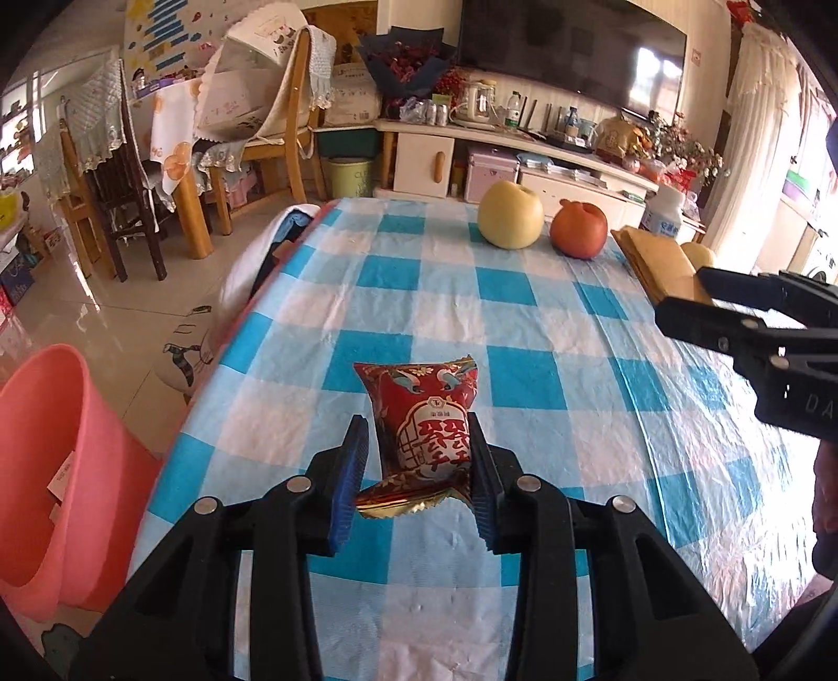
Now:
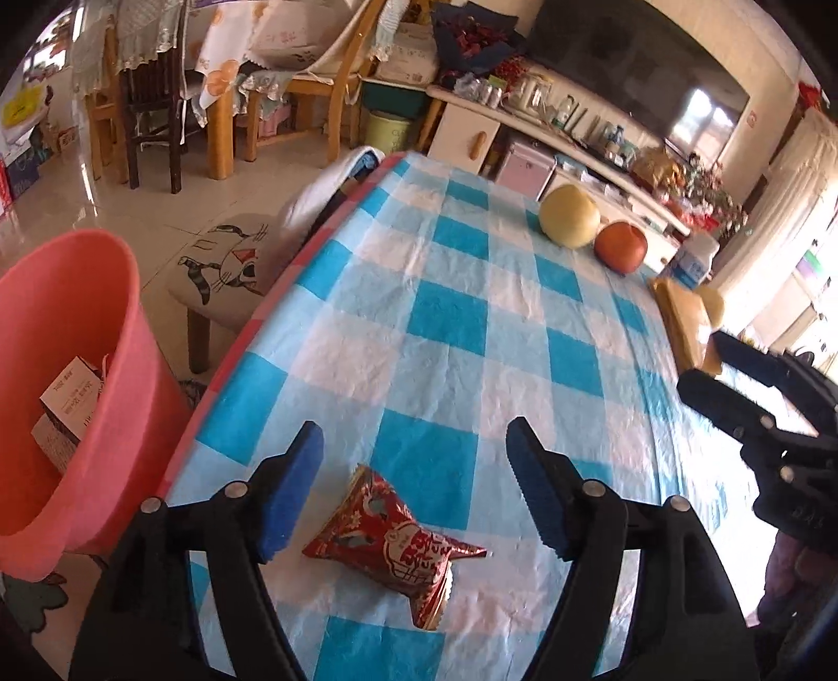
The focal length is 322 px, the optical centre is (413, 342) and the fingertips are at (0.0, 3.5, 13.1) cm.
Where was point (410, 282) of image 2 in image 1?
[328, 335]
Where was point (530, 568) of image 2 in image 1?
[472, 619]
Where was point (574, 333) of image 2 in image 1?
[525, 343]
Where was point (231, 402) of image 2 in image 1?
[170, 477]
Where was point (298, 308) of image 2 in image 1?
[220, 387]
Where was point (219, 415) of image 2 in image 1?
[163, 489]
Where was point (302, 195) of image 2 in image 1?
[232, 271]
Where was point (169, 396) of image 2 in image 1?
[139, 476]
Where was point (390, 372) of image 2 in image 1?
[304, 434]
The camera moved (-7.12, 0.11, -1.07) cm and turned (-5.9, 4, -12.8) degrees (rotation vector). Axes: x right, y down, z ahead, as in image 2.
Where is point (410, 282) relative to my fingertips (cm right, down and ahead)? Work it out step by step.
Same point in image 1: (328, 335)
Lens distortion: small
Corrected for the turn = (328, 335) rotated by (5.9, -4, 12.8) degrees = (310, 279)
Shift in x = 310 − 410 = -100 px
Pixels from centre = 310 − 413 = -103 px
Depth = (focal length × move right − pixels from centre × move ahead) ÷ shift = (322 × (-7.12) − (-103) × (-1.07)) ÷ (-100) = (-2292.64 − 110.21) ÷ (-100) = -2402.85 ÷ (-100) = 24.0 cm
Right of the camera = (x − centre x) × depth ÷ focal length = (410 − 413) × 24.0 ÷ 322 = -0.2 cm
Down from the camera = (y − centre y) × depth ÷ focal length = (282 − 342) × 24.0 ÷ 322 = -4.5 cm
From the fingertips = (right, down, depth) − fingertips = (-0.2, -4.5, 24.0) − (0.0, 3.5, 13.1) = (-0.2, -8.0, 10.9) cm
Between the fingers? no
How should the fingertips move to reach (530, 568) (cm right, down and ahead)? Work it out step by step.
Same point in image 1: (472, 619)
Lens distortion: too large to triangulate
Estimated depth ≈ 13.3 cm
Right of the camera ≈ 6.2 cm
Down from the camera ≈ 12.1 cm
From the fingertips = (right, down, depth) − fingertips = (6.2, 12.1, 13.3) − (0.0, 3.5, 13.1) = (6.2, 8.6, 0.2) cm
Between the fingers? no
